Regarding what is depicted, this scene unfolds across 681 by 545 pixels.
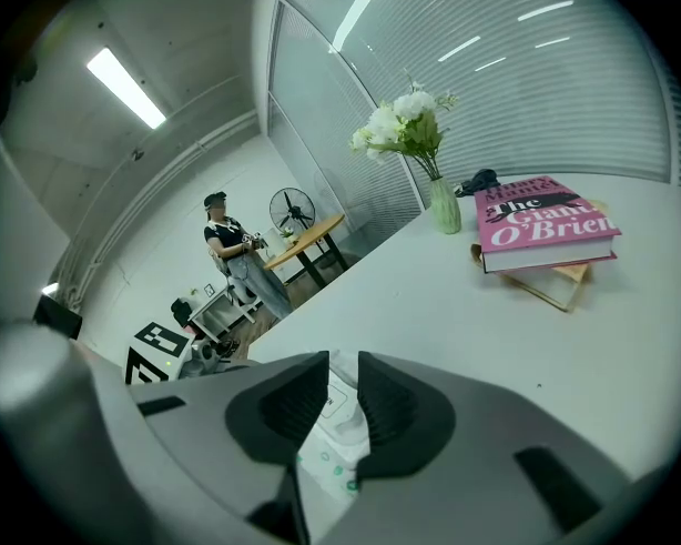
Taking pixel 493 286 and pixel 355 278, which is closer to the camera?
pixel 493 286

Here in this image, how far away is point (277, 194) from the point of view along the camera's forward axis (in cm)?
241.2

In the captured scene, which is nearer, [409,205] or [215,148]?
[409,205]

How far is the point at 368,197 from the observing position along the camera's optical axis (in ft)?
4.316

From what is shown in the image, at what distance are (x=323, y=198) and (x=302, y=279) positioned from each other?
1.540 meters

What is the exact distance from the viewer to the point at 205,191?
7.752 feet

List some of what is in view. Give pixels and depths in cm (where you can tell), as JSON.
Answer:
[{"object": "pack", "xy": [332, 443]}, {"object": "person", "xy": [235, 265], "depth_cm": 146.6}]

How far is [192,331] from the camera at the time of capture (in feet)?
7.653

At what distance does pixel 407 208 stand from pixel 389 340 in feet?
3.402

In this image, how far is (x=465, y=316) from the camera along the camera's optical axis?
0.582 feet

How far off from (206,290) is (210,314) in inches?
18.97

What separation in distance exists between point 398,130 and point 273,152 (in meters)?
3.217

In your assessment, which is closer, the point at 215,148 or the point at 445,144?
the point at 445,144

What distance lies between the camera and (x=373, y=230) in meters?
1.637

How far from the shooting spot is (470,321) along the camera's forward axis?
0.552ft

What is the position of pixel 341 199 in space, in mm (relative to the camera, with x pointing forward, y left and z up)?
(1763, -5, 807)

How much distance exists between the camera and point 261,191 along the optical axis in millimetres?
2597

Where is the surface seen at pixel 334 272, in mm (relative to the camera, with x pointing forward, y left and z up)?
(2518, 92, -1)
